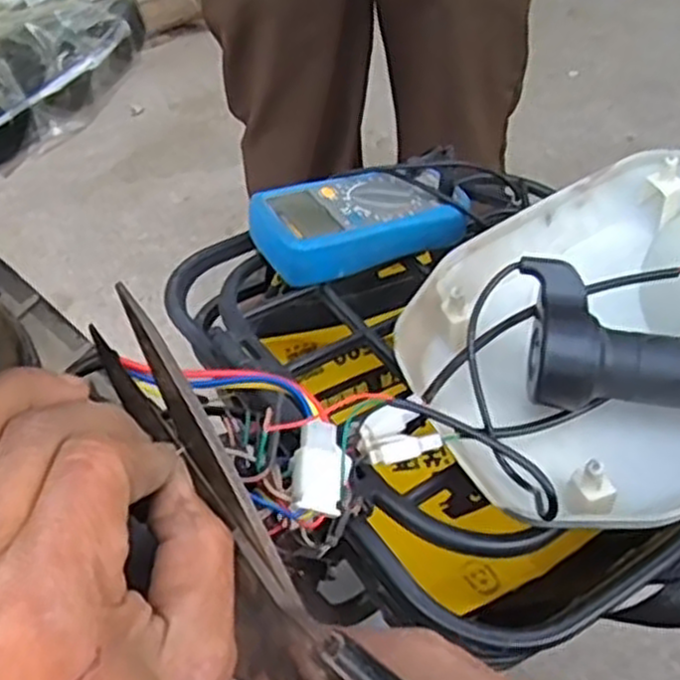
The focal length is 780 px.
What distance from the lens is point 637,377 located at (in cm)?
36.9

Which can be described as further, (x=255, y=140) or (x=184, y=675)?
(x=255, y=140)

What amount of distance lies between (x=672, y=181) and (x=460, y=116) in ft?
1.38

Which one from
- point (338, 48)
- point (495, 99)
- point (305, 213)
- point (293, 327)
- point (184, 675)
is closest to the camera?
point (184, 675)

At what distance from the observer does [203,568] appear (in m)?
0.23

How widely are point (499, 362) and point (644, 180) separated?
0.14 meters

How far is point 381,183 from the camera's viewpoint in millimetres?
501

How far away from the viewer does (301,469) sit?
295 mm

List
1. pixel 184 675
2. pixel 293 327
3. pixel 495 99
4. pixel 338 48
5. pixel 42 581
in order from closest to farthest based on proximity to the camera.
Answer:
pixel 42 581
pixel 184 675
pixel 293 327
pixel 338 48
pixel 495 99

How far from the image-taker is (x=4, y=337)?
9.73 inches

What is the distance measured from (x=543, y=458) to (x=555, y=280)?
0.292 ft

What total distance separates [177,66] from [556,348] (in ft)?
5.81

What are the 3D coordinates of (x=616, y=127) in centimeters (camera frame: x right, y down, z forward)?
(55.2, -43.1, 156.3)

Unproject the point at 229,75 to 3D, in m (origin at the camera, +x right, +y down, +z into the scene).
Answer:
(-0.125, -0.298, 0.846)

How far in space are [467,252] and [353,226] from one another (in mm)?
74

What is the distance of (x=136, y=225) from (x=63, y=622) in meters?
1.41

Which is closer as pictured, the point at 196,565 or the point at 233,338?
the point at 196,565

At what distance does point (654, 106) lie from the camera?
1.56 m

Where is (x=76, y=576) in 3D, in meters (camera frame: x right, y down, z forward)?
(-0.062, 0.055, 0.186)

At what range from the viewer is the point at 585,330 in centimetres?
37.5

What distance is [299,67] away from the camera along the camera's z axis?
31.14 inches

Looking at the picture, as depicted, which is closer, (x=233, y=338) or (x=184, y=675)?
(x=184, y=675)

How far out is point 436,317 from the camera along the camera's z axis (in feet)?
1.36
